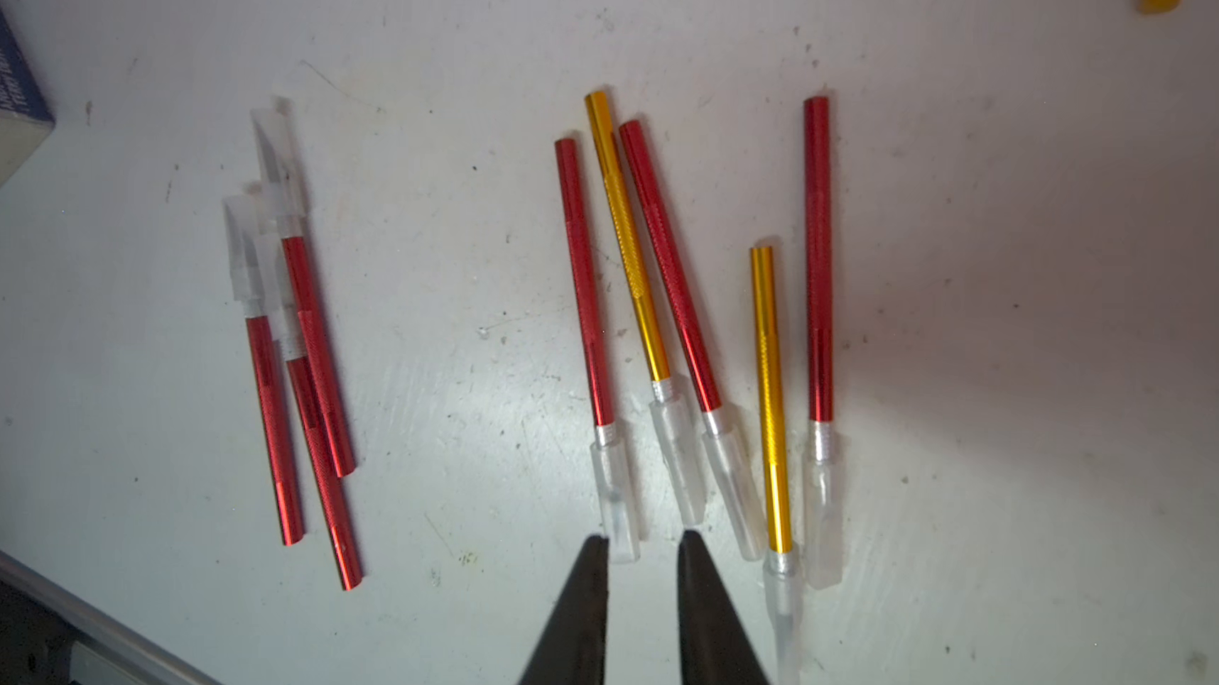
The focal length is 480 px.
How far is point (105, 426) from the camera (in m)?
0.235
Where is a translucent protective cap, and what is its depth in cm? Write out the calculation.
Position in the image: (672, 417)
Opposite edges: (661, 380), (702, 520)
Size in pixels = sqrt((702 - 661)^2 + (520 - 380)^2) = 146 px
Real size: about 5.0 cm
Distance = focal length * real size / size in pixels = 480 * 5.0 / 146 = 16.4 cm
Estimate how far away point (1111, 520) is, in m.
0.146
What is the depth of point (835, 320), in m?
0.158
